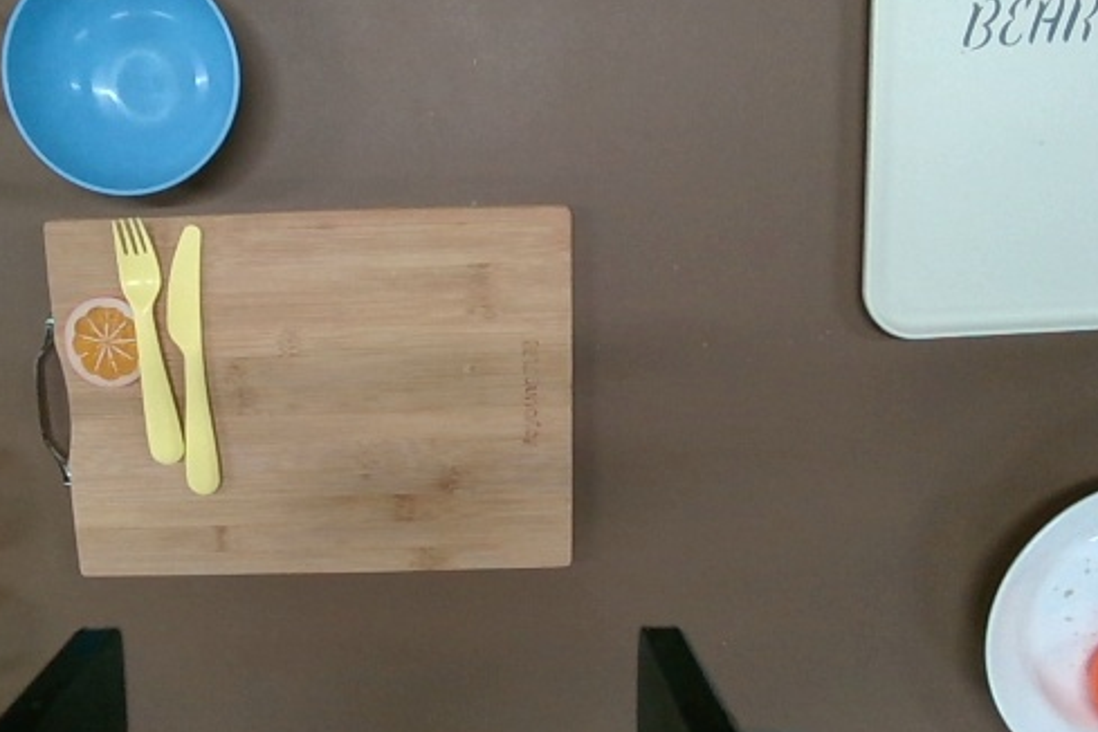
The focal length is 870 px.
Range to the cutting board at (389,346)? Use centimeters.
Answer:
Approx. 55.6 centimeters.
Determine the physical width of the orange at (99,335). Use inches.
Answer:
Approx. 1.7 inches.
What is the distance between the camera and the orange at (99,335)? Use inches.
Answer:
Approx. 21.8 inches.
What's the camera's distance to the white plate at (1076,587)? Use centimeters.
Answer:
Approx. 59.0 centimeters.
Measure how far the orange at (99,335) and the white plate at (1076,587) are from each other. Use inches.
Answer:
Approx. 26.6 inches.
